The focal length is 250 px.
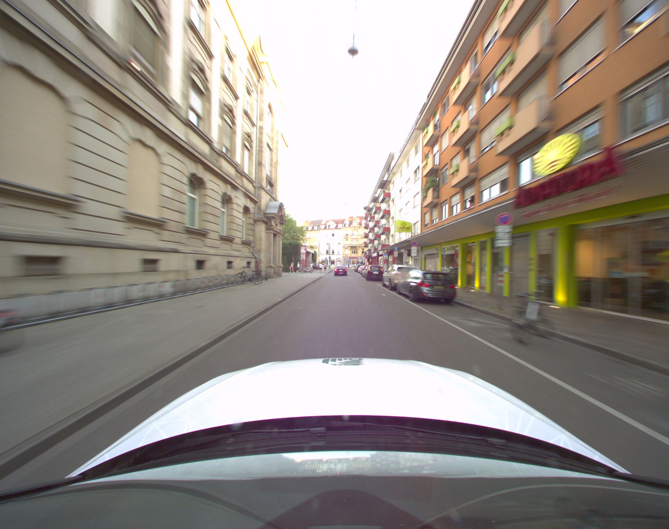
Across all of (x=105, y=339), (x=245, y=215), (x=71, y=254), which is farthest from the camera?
(x=245, y=215)

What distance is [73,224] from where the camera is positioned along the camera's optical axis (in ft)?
23.0

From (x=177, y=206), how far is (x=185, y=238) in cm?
152

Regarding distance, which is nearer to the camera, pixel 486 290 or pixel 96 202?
pixel 96 202

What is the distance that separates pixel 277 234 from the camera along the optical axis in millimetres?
25661

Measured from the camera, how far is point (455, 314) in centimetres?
812

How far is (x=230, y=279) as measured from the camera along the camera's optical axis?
572 inches

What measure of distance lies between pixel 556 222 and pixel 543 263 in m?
1.87

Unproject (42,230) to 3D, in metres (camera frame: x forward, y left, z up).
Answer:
(6.15, 7.30, 0.78)

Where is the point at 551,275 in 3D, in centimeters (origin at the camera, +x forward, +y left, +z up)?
(1030, -875, -51)

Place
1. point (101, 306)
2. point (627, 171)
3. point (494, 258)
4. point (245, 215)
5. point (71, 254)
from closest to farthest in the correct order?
1. point (627, 171)
2. point (71, 254)
3. point (101, 306)
4. point (494, 258)
5. point (245, 215)

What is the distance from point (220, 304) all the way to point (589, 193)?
39.3 ft

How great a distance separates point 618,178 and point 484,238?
312 inches

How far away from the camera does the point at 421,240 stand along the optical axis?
21.8m

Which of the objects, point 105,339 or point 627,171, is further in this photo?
point 627,171

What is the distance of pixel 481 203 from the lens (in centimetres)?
1450

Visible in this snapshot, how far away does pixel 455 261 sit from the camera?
19924 millimetres

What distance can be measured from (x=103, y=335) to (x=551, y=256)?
14453 mm

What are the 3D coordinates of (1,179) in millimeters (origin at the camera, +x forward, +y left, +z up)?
(5531, 7464, 1812)

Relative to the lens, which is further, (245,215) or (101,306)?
(245,215)

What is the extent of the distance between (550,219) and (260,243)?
1885 centimetres

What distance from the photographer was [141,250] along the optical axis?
29.5 ft

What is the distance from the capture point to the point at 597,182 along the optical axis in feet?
20.1
